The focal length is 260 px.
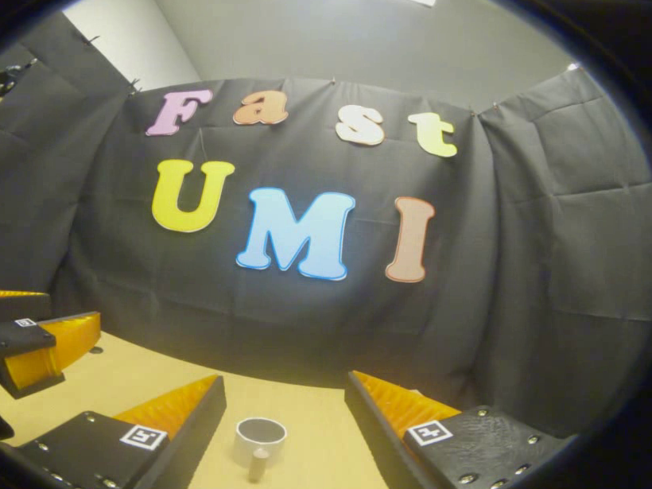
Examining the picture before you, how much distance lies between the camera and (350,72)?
1.320 meters

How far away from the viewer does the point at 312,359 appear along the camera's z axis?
2.445 feet

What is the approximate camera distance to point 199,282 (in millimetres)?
766

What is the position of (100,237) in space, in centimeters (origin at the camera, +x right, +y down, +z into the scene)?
(-84.8, -4.8, 69.8)

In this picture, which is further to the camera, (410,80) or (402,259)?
(410,80)

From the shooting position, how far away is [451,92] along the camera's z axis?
1314 mm

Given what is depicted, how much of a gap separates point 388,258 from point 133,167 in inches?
43.02

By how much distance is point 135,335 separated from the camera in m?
0.698

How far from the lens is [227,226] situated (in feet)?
2.658

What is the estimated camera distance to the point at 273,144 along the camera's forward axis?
0.878 m

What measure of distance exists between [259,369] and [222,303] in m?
0.280

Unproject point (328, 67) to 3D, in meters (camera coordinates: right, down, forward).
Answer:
(0.083, -1.321, 1.304)

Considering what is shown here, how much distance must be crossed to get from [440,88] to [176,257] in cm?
191.9

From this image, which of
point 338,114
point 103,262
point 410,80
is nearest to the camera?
point 103,262

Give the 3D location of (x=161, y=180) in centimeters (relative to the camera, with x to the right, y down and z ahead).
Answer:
(-62.9, -29.7, 82.3)

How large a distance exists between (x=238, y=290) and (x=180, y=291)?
0.695 ft

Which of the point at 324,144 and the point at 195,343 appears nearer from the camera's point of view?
the point at 195,343

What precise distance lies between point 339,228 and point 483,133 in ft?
2.990

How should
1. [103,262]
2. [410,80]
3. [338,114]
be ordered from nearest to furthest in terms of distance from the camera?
[103,262] → [338,114] → [410,80]

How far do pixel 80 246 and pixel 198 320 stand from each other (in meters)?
0.594

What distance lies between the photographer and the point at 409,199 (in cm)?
84.5

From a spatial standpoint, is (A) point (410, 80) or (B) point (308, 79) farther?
(A) point (410, 80)

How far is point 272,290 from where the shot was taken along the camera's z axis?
778 mm
